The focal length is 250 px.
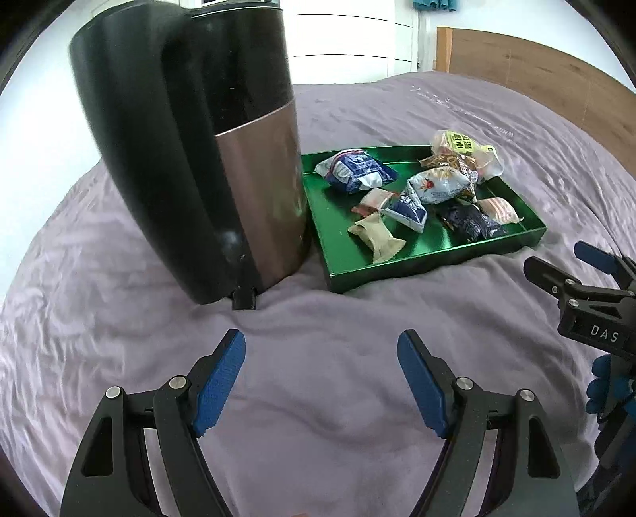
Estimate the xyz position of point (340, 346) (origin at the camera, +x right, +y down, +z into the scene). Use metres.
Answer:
(0.014, 0.052, 0.157)

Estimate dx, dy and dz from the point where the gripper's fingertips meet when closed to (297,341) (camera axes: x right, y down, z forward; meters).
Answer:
(-0.015, 0.015, 0.031)

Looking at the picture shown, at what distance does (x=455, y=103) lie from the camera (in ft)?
1.966

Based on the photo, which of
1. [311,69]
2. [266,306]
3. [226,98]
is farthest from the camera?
[311,69]

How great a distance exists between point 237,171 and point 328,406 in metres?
0.149

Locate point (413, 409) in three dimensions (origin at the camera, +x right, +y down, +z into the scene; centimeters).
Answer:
(5.8, 8.6, 12.3)

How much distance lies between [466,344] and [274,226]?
0.543ft

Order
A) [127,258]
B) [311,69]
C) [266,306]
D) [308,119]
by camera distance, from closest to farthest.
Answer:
[266,306] < [127,258] < [308,119] < [311,69]

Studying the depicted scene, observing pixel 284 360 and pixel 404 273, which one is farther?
pixel 404 273

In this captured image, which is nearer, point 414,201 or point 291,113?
point 291,113

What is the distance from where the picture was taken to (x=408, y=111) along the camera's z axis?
0.511m

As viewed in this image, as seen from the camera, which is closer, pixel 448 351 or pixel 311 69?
pixel 448 351

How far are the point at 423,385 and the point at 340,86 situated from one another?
1.070 meters

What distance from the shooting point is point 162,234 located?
0.080 m

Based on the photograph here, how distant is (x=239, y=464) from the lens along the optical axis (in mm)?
101

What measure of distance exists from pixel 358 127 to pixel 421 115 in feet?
0.724

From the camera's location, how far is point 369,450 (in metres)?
0.107

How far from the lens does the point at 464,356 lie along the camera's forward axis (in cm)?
14.0

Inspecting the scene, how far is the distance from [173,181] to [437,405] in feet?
0.386

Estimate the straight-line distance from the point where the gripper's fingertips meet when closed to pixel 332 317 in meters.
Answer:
0.041

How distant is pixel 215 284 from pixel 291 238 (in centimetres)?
9.8

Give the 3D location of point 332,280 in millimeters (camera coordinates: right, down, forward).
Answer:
(10, 10, 188)

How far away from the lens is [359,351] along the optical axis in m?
0.153

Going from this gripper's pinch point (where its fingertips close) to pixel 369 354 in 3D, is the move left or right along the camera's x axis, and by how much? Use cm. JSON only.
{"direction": "right", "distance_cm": 3.3}

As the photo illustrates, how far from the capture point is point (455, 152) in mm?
281

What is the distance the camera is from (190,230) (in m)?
0.087

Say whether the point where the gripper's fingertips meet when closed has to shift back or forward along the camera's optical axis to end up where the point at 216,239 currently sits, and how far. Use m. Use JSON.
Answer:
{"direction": "back", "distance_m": 0.027}
